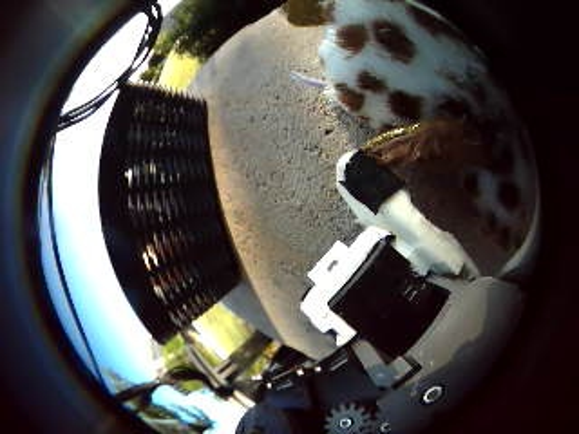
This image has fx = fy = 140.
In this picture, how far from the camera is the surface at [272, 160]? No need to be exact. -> Close to 11 centimetres.
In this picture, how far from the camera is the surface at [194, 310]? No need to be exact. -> Close to 12 centimetres.
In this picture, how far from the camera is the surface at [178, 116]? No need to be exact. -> Close to 12 centimetres.
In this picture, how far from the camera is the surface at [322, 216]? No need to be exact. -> Close to 10 centimetres.
